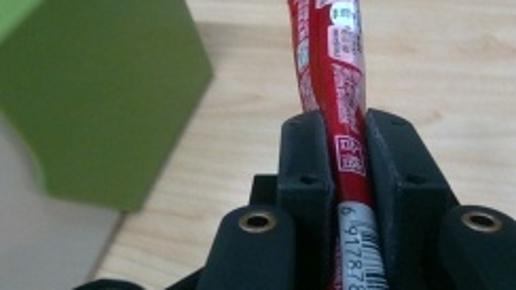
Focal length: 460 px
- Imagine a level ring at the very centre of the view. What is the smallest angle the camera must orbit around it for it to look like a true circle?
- 42°.
